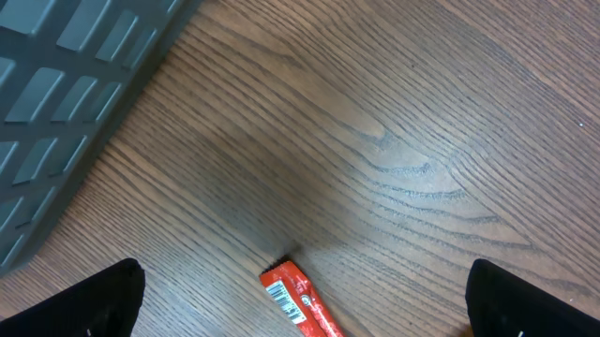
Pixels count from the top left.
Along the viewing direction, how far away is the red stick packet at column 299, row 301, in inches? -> About 8.6 inches
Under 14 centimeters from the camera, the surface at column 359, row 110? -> Nope
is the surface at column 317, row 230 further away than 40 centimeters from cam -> Nope
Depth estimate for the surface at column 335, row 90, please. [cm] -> About 21.6 centimeters
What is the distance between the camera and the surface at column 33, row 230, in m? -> About 0.203 meters
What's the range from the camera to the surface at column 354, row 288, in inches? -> About 9.0 inches
